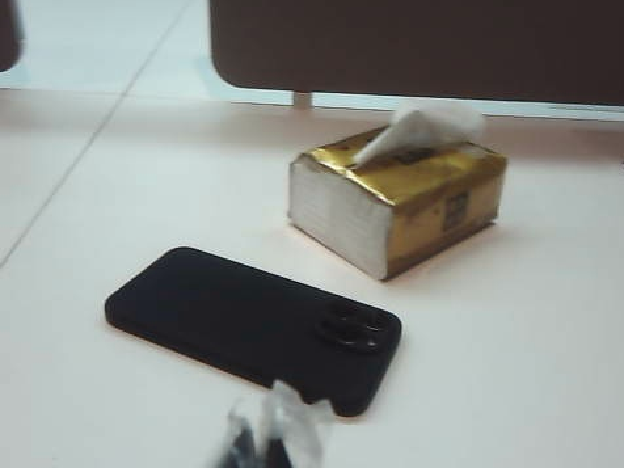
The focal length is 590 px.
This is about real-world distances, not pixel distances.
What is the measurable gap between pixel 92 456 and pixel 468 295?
0.789 feet

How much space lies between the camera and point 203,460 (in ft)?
0.88

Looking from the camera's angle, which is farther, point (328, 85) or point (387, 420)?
point (328, 85)

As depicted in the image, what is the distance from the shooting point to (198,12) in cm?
108.3

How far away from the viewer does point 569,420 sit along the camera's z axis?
0.996 ft

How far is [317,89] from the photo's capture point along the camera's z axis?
0.66 metres

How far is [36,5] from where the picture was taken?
3.431ft

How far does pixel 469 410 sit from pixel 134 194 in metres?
0.31

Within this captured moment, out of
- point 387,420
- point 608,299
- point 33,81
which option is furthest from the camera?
point 33,81

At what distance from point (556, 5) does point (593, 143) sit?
15.0 centimetres

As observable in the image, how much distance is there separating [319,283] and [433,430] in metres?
0.13

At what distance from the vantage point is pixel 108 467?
26.4cm

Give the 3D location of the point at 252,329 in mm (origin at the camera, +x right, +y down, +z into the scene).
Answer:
(-33, 53, 332)

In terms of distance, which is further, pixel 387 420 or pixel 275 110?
pixel 275 110

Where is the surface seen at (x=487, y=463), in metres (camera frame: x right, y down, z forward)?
(0.081, 0.106, 0.278)

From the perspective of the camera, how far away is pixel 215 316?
34.1cm

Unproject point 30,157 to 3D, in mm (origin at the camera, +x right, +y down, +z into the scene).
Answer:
(-246, -67, 523)

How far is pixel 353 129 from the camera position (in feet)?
2.08

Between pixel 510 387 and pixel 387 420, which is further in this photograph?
pixel 510 387

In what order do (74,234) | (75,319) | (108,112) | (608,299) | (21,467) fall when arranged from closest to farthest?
(21,467), (75,319), (608,299), (74,234), (108,112)

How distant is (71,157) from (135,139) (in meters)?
0.07

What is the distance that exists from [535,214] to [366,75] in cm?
25.8

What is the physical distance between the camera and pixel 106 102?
65.2cm
